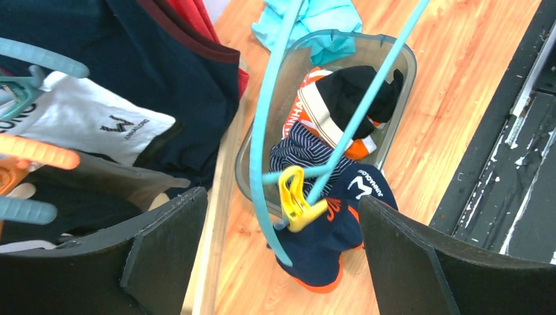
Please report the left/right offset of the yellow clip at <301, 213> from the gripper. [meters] Right by 0.013 meters.
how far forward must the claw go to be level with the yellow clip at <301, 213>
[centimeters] 1.1 centimeters.
